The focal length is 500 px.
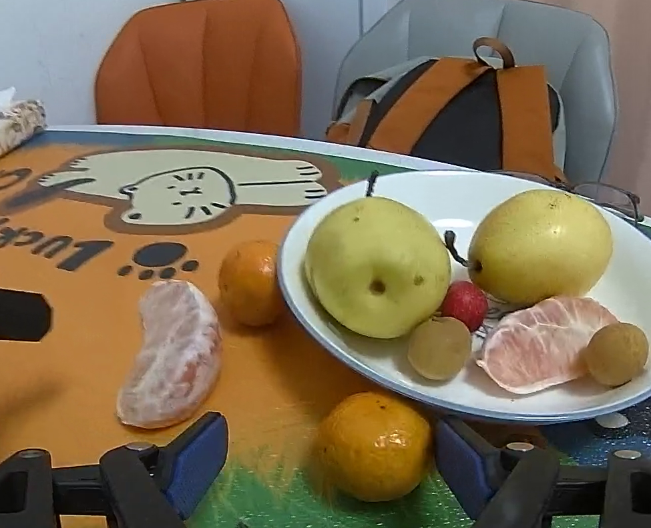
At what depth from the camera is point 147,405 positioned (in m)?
0.188

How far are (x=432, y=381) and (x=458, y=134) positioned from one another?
0.506m

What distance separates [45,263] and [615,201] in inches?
16.88

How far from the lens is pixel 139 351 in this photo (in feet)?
0.773

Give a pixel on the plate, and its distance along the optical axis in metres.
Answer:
(649,377), 0.161 metres

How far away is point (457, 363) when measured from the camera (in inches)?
7.67

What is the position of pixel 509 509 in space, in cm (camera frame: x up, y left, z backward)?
(-3.9, -2.9, -6.8)

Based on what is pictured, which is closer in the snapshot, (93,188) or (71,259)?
(71,259)

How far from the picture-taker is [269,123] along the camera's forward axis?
1034 millimetres

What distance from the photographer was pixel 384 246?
0.193m

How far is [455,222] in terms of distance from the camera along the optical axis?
30.2 centimetres

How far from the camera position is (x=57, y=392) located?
21.1 cm

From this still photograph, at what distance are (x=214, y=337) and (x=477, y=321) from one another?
0.117 metres

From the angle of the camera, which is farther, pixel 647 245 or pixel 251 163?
pixel 251 163

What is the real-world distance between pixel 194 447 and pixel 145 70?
1114 mm

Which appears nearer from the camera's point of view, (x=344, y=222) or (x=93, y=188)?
(x=344, y=222)

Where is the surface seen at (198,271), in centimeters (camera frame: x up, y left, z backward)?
(-0.4, 7.7, -29.7)

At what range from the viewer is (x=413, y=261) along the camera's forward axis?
0.627ft
